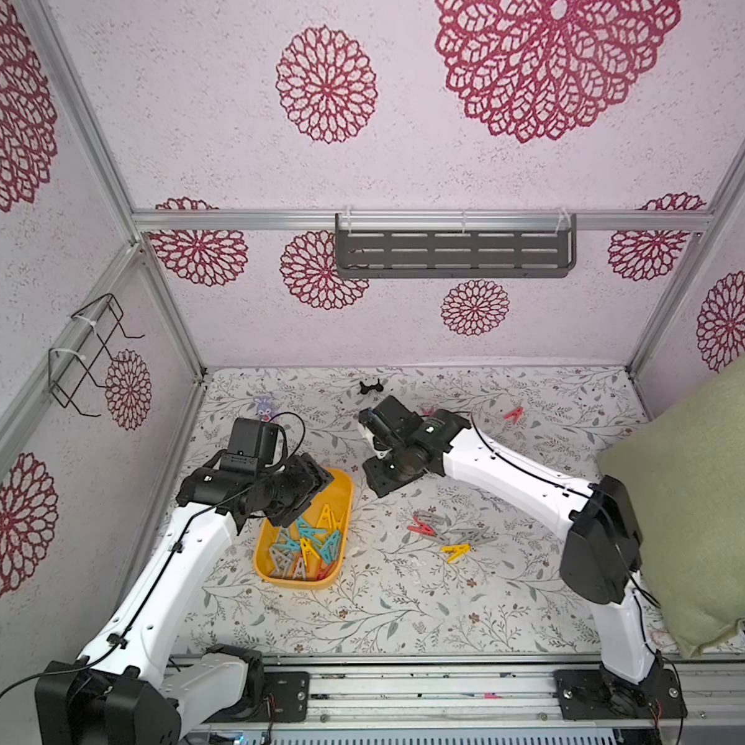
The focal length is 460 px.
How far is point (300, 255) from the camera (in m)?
1.030
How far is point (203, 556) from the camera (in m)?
0.487
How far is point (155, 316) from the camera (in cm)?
109.0
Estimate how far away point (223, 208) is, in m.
0.941
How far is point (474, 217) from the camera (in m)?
0.941
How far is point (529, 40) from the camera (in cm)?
74.1
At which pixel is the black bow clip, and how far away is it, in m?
(379, 387), 1.199 m
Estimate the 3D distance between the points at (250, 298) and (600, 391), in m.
0.910
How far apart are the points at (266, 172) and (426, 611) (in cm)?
88.4
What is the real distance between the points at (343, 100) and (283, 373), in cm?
64.9
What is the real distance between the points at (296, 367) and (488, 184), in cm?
65.5
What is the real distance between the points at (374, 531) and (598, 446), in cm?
56.3
